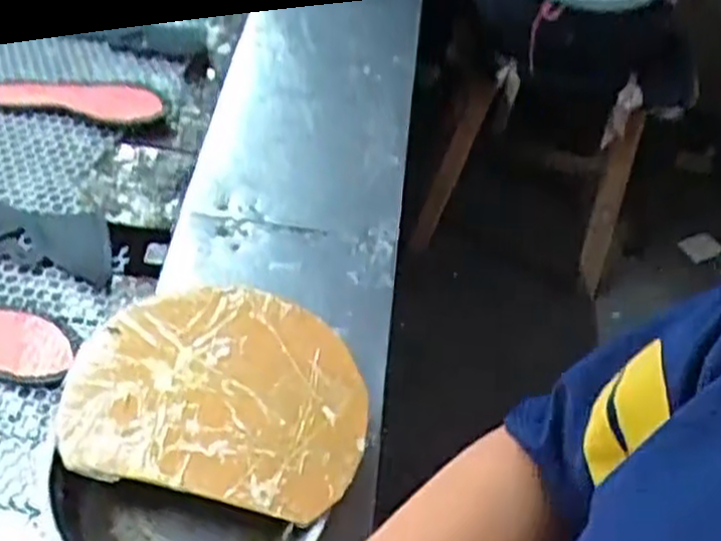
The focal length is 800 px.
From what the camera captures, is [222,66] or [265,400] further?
[222,66]

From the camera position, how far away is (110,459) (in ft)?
1.98

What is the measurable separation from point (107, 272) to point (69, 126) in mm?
254

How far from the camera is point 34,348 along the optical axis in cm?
75.7

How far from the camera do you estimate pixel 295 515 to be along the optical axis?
593mm

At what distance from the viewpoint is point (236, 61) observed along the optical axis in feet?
3.67

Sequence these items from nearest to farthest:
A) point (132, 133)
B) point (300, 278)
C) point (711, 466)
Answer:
point (711, 466) → point (300, 278) → point (132, 133)

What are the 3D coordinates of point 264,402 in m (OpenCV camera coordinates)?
(-0.077, 0.107, 0.644)

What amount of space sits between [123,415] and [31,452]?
137 mm

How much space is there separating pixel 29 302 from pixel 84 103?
316mm

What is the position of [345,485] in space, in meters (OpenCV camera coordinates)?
(-0.012, 0.164, 0.612)

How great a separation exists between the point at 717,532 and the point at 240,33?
1039 millimetres

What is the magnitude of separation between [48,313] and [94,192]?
17.8 cm

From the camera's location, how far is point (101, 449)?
607 mm

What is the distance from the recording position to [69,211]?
0.88 meters

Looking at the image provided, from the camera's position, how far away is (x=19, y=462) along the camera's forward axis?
2.275 ft

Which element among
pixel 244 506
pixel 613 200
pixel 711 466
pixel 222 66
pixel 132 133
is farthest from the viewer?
pixel 613 200

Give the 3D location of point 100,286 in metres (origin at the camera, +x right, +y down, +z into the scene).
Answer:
(-0.272, 0.016, 0.824)

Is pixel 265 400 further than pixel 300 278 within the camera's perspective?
No

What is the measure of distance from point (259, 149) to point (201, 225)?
0.15 m

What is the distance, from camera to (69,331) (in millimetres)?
780

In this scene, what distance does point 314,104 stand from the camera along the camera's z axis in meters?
1.04

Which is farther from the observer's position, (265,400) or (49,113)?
(49,113)
